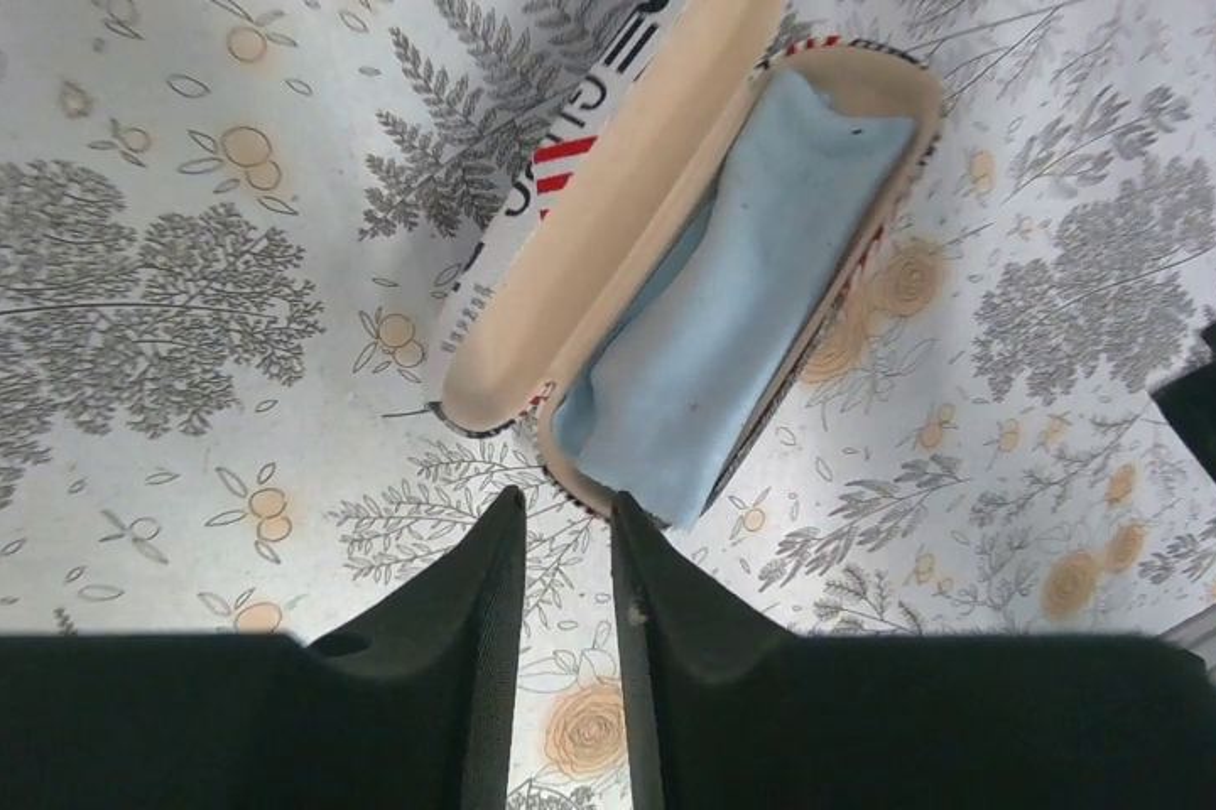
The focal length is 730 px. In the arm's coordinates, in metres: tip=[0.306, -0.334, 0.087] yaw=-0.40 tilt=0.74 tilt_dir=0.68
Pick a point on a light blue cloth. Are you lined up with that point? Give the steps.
Light blue cloth: at (740, 287)
Going straight down, the gripper lands at: (468, 417)
Error right in the picture ≈ 0.069 m
Error up in the picture ≈ 0.040 m
Picture right, in the arm's axes = (cos(yaw), sin(yaw)) = (cos(-0.40), sin(-0.40)) = (0.921, -0.389)
Picture up, in the arm's axes = (-sin(yaw), cos(yaw)) = (0.389, 0.921)
Move = error right · picture right + error up · picture up = 0.069 · (0.921, -0.389) + 0.040 · (0.389, 0.921) = (0.079, 0.010) m
Target = tip + move = (0.306, -0.334) + (0.079, 0.010) = (0.385, -0.324) m
Distance to move = √(0.079² + 0.010²) = 0.080 m
Lined up (within 0.02 m)? 0.080 ≥ 0.02, so no
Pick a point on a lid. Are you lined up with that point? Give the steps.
Lid: at (605, 220)
Going straight down, the gripper lands at: (468, 417)
Error right in the picture ≈ 0.026 m
Error up in the picture ≈ 0.058 m
Picture right, in the arm's axes = (cos(yaw), sin(yaw)) = (cos(-0.40), sin(-0.40)) = (0.921, -0.389)
Picture up, in the arm's axes = (-sin(yaw), cos(yaw)) = (0.389, 0.921)
Move = error right · picture right + error up · picture up = 0.026 · (0.921, -0.389) + 0.058 · (0.389, 0.921) = (0.047, 0.043) m
Target = tip + move = (0.306, -0.334) + (0.047, 0.043) = (0.353, -0.291) m
Distance to move = √(0.047² + 0.043²) = 0.064 m
Lined up (within 0.02 m)? 0.064 ≥ 0.02, so no
